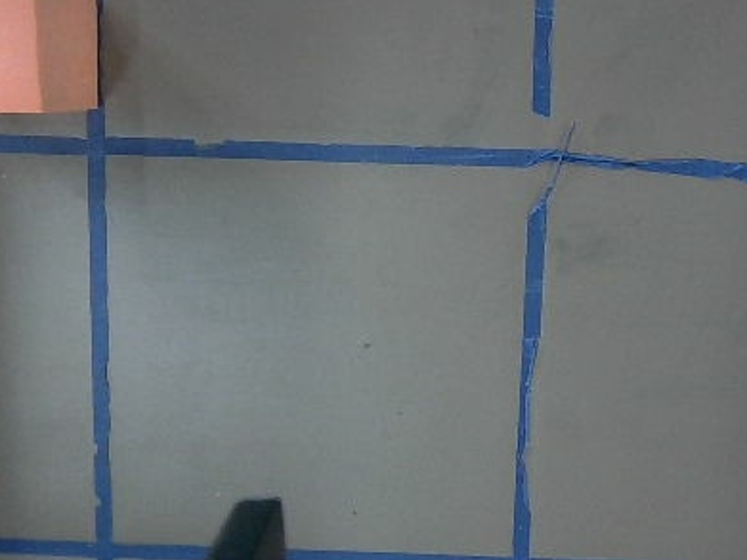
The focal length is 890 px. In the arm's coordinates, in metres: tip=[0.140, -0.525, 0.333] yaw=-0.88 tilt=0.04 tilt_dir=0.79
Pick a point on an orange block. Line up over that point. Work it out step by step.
Orange block: at (10, 44)
Where the gripper would land: (513, 261)
Gap right in the picture ≈ -0.241 m
Gap up in the picture ≈ 0.119 m
Picture right, in the arm's axes = (cos(yaw), sin(yaw)) = (cos(-0.88), sin(-0.88)) = (0.637, -0.771)
Picture up, in the arm's axes = (-sin(yaw), cos(yaw)) = (0.771, 0.637)
Move = gap right * picture right + gap up * picture up = -0.241 * (0.637, -0.771) + 0.119 * (0.771, 0.637) = (-0.062, 0.262) m
Target = tip + move = (0.140, -0.525) + (-0.062, 0.262) = (0.078, -0.263) m
Distance to move = sqrt((-0.062)^2 + 0.262^2) = 0.269 m
Lined up to begin with (within 0.02 m)? 0.269 >= 0.02, so no
